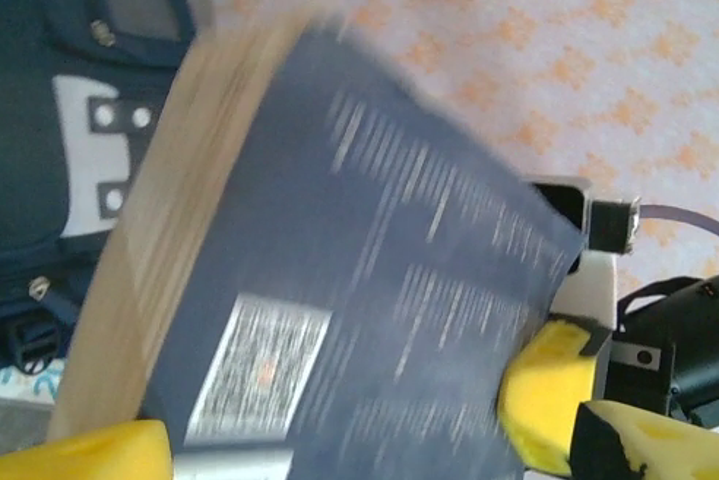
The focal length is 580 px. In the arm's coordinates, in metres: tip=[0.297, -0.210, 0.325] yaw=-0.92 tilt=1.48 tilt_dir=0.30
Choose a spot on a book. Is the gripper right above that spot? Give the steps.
Book: at (328, 274)
Going straight down, the gripper lands at: (217, 449)
Error right in the image: about -0.005 m (measured in the arm's xy plane; from this camera angle, the point appears right of the landing spot)
Error up in the image: about 0.029 m
Image right, in the arm's axes = (cos(yaw), sin(yaw)) = (cos(-0.92), sin(-0.92)) = (0.606, -0.796)
Image up, in the arm's axes = (-sin(yaw), cos(yaw)) = (0.796, 0.606)
Move = error right * image right + error up * image up = -0.005 * (0.606, -0.796) + 0.029 * (0.796, 0.606) = (0.020, 0.022) m
Goal = tip + move = (0.297, -0.210) + (0.020, 0.022) = (0.317, -0.188) m
Distance to move = sqrt(0.020^2 + 0.022^2) = 0.030 m
Lined up (within 0.02 m)? 0.030 >= 0.02, so no
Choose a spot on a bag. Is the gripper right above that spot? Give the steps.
Bag: at (48, 30)
Going straight down, the gripper lands at: (217, 449)
Error right in the image: about 0.026 m (measured in the arm's xy plane; from this camera angle, the point appears left of the landing spot)
Error up in the image: about 0.295 m
Image right, in the arm's axes = (cos(yaw), sin(yaw)) = (cos(-0.92), sin(-0.92)) = (0.606, -0.796)
Image up, in the arm's axes = (-sin(yaw), cos(yaw)) = (0.796, 0.606)
Move = error right * image right + error up * image up = 0.026 * (0.606, -0.796) + 0.295 * (0.796, 0.606) = (0.251, 0.158) m
Goal = tip + move = (0.297, -0.210) + (0.251, 0.158) = (0.548, -0.052) m
Distance to move = sqrt(0.251^2 + 0.158^2) = 0.297 m
Lined up (within 0.02 m)? 0.297 >= 0.02, so no
